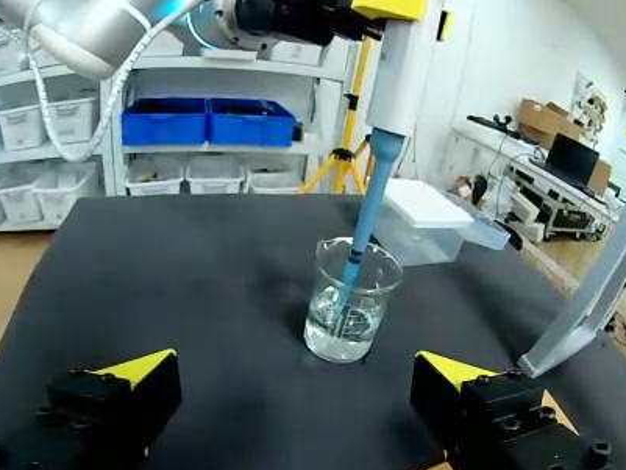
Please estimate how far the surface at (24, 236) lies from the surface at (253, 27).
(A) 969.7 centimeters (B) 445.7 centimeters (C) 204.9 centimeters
C
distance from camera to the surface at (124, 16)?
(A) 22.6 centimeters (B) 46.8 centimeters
A
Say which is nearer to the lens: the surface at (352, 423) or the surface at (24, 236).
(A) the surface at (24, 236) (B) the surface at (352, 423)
B
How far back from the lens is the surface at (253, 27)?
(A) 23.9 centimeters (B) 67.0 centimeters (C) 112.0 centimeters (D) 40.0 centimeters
A
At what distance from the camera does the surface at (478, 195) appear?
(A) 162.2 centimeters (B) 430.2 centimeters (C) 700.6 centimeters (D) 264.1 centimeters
A
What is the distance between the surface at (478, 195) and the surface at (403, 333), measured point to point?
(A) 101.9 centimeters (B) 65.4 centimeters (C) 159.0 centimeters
C
